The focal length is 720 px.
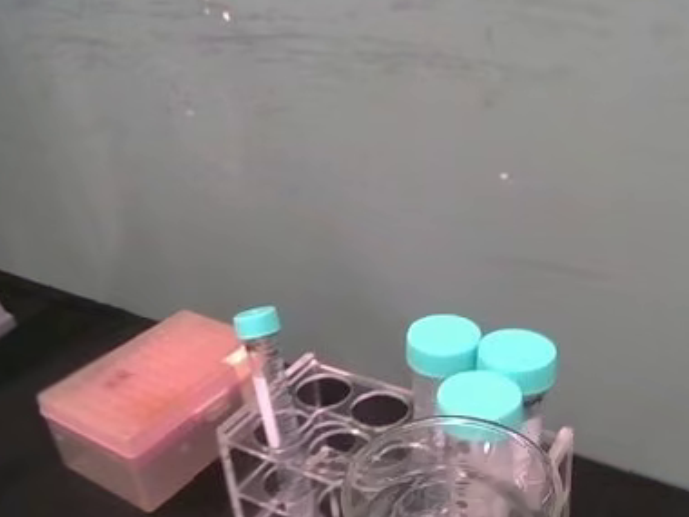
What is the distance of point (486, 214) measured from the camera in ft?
2.283

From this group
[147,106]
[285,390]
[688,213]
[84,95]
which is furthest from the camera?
[84,95]

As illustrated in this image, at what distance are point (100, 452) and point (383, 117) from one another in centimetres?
43.8

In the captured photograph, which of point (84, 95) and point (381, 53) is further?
point (84, 95)

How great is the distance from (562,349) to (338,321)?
0.287 metres

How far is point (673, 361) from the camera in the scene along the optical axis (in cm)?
64.6

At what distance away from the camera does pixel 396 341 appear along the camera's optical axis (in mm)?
838

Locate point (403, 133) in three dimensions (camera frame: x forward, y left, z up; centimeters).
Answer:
(71.3, -5.9, 12.4)

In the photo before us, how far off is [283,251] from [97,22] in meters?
0.359

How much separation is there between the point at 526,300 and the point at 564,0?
28.5cm

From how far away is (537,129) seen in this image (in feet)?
2.068

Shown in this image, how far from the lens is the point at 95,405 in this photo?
0.411 m

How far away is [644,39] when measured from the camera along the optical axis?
0.550m

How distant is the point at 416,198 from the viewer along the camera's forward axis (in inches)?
29.00

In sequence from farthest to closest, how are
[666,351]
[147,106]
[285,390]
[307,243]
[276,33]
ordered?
[147,106]
[307,243]
[276,33]
[666,351]
[285,390]

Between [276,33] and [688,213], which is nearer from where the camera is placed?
[688,213]

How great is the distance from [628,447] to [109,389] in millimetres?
534

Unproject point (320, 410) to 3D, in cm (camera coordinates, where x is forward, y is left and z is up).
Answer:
(36.4, 1.2, -7.8)

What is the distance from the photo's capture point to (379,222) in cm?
77.6

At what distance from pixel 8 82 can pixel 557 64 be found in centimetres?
81.4

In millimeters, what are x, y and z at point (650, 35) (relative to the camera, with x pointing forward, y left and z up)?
(547, -238, 174)

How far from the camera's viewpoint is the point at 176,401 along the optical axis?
1.335 feet
